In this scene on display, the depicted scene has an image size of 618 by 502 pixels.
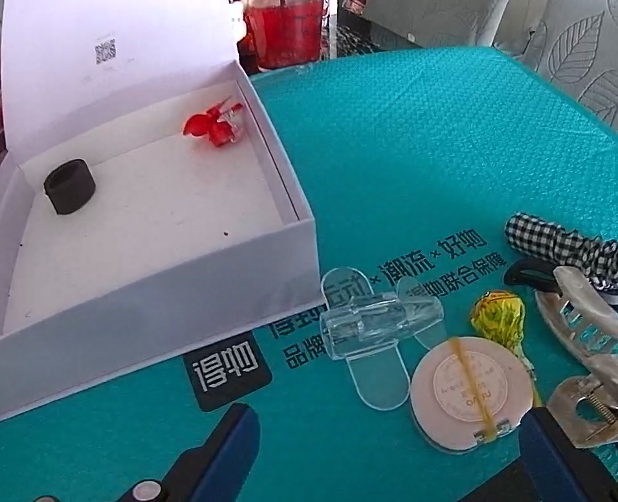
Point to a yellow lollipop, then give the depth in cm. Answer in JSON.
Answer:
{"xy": [497, 317], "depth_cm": 16.2}

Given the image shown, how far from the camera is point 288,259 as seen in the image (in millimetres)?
172

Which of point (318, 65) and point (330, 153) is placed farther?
point (318, 65)

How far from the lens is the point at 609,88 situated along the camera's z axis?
0.379 metres

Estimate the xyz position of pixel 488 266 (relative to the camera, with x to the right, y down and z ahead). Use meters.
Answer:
(0.101, 0.008, 0.208)

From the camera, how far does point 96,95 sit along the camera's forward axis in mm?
282

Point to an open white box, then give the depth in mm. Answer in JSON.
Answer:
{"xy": [141, 317], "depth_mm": 164}

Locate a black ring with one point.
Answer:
(69, 185)

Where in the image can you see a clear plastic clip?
(375,320)

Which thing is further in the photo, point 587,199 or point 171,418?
point 587,199

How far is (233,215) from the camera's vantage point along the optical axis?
0.248 meters

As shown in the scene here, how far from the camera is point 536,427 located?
0.279ft

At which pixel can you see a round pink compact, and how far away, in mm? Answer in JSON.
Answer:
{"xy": [467, 389], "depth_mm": 149}

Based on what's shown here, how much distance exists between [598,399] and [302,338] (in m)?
0.144

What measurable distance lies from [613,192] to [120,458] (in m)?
0.370

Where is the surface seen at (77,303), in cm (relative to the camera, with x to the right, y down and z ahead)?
(-9.8, 1.8, 14.5)

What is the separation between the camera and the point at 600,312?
0.142 m

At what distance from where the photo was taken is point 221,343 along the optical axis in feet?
0.628

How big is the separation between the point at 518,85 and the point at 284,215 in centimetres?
29.4

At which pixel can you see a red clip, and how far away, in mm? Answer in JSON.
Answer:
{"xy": [211, 125], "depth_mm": 290}

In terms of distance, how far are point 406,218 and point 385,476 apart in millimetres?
151

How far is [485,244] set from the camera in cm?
21.9
